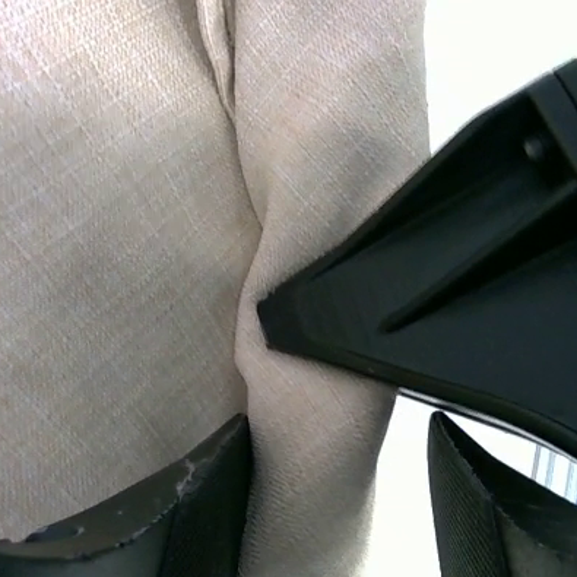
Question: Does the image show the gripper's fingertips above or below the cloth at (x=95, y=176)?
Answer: In the image, the gripper's fingertips are below the cloth at (x=95, y=176).

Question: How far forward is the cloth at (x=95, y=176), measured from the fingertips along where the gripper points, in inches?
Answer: Approximately 0.9 inches.

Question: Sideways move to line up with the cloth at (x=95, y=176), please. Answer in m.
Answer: 0.048 meters to the left, approximately.

